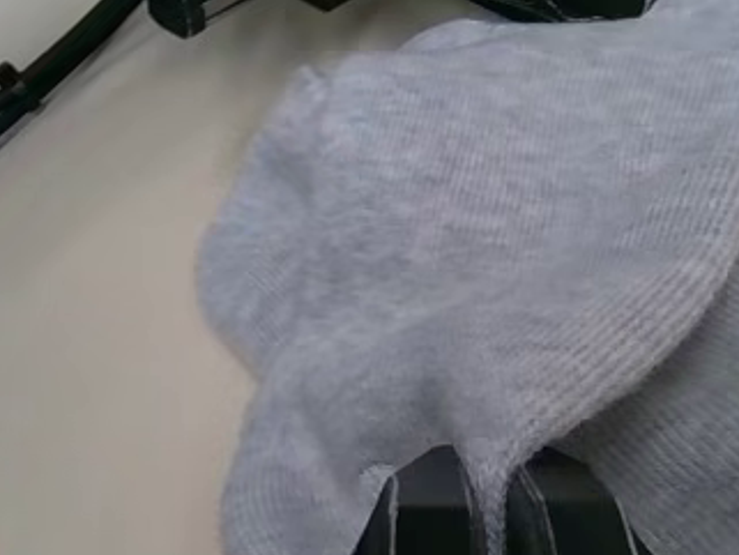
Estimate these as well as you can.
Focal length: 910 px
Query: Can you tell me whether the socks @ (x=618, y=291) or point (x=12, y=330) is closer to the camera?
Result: socks @ (x=618, y=291)
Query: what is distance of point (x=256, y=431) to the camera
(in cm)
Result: 13.7
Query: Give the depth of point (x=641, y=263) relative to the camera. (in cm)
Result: 11.5
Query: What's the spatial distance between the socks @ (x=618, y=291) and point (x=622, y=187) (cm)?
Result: 3.4
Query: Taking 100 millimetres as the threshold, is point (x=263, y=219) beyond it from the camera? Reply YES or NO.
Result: YES
